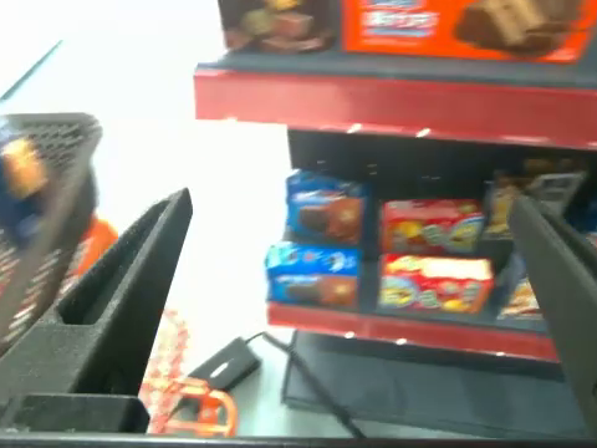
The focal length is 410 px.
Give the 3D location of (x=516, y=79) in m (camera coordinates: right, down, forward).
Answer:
(0.151, -0.100, 0.273)

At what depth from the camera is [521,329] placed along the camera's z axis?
547mm

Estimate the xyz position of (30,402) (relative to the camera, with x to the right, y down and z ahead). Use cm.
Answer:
(-4.2, 2.8, 6.5)

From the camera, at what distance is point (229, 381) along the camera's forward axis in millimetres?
967

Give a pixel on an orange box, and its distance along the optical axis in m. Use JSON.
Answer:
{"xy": [465, 23], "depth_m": 0.283}

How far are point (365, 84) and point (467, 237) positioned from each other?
1.286ft

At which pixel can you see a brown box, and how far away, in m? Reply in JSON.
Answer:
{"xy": [274, 19], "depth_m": 0.301}

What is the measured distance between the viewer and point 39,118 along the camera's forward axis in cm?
39.0

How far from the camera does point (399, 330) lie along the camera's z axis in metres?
0.592

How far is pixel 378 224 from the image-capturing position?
0.659m

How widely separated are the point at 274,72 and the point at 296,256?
0.301 meters

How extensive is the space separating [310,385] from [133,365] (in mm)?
921

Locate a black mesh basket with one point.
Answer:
(5, 260)

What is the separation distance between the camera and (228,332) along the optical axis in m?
1.069

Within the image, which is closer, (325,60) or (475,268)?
(325,60)

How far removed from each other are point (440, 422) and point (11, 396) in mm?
988

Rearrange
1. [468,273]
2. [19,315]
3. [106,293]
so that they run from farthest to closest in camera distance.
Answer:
[468,273] → [19,315] → [106,293]

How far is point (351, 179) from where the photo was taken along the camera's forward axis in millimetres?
679

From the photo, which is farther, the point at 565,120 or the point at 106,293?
the point at 565,120

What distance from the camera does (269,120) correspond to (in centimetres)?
32.4
